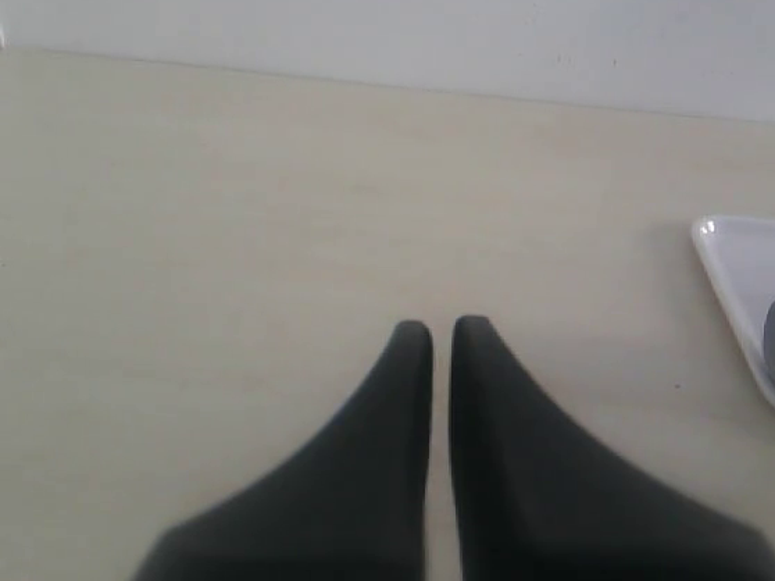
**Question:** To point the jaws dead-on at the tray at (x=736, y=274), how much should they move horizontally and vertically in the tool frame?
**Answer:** 19.4 cm right, 12.4 cm down

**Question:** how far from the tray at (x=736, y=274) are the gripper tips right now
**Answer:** 38.9 cm

